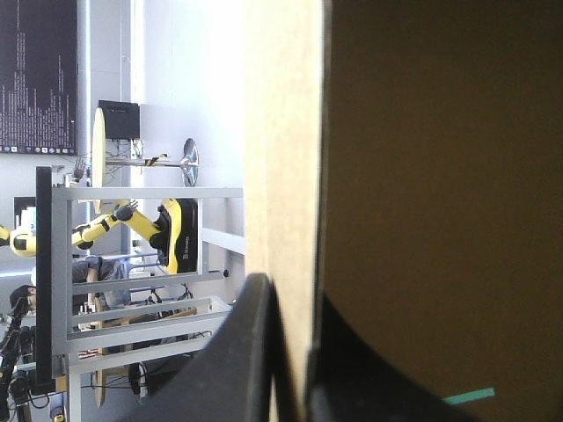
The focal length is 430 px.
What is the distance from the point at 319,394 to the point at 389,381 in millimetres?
11

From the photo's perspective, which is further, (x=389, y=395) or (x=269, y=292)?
(x=269, y=292)

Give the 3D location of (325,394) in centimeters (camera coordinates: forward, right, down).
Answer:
(6.4, 0.7, 3.0)

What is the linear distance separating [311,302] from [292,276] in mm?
12

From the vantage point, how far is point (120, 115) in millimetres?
4317

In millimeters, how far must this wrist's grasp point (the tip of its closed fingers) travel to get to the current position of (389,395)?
59

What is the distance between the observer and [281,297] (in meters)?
0.091

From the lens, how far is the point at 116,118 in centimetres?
430.4

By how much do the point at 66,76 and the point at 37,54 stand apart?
1.119ft

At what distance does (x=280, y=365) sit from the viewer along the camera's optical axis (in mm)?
90

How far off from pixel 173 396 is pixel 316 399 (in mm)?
21

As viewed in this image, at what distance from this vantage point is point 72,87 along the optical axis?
4763 millimetres

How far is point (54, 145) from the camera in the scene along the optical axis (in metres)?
4.669

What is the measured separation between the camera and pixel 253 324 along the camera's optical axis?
0.087 metres

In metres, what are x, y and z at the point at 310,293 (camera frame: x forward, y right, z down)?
(0.071, 0.005, 0.017)

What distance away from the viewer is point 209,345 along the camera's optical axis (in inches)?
3.23

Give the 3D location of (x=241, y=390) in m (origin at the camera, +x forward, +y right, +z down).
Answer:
(0.066, -0.005, 0.030)

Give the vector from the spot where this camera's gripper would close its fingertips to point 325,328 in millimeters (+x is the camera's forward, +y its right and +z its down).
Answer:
(-34, 8, -4)

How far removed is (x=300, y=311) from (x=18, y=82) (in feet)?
17.499

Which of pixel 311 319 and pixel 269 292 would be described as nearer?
pixel 311 319

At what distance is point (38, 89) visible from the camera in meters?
4.624

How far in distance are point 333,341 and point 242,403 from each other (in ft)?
0.081
